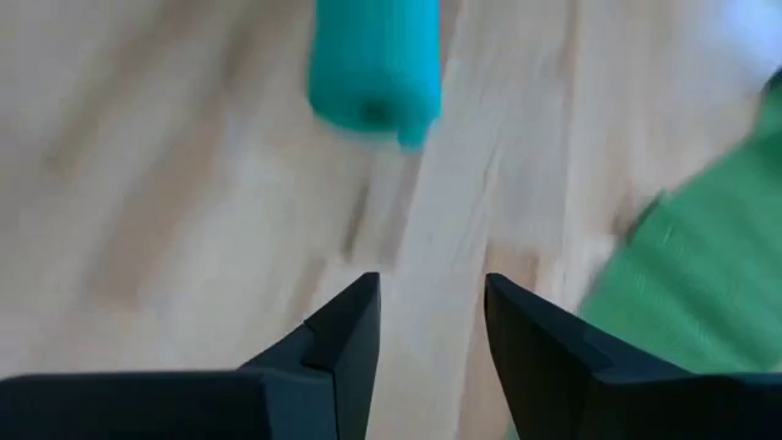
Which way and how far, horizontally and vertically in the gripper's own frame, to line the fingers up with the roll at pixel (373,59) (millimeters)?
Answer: 19 millimeters to the left and 60 millimeters up.
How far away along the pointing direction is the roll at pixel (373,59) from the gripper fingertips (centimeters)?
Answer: ~4.4 centimeters.
